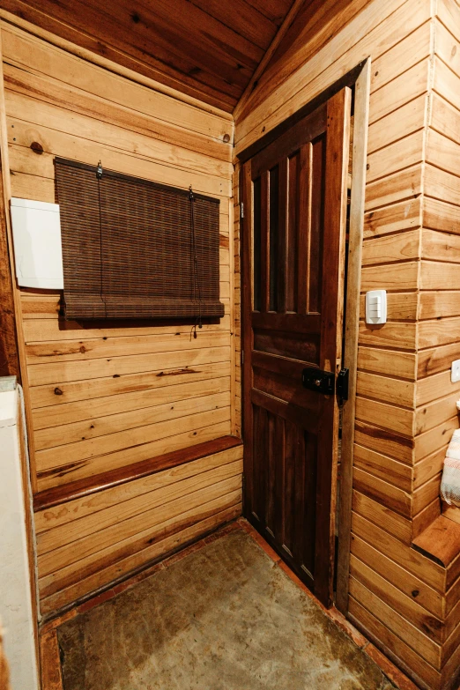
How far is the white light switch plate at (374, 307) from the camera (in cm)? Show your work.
Edges: (376, 290), (376, 325)
Physical size ~ 14.7 cm
Size in the image = 325 - 290 = 35 px
Focal length ~ 300 px
Depth = focal length * physical size / size in the image = 300 * 14.7 / 35 = 126.0 cm
